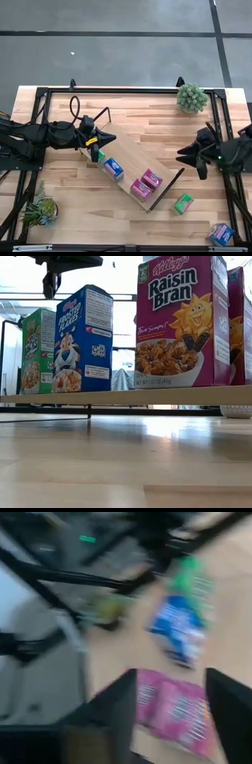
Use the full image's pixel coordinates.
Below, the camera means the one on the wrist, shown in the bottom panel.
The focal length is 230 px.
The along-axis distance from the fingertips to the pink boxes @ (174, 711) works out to 11.5 cm.
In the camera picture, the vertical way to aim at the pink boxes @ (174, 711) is down.
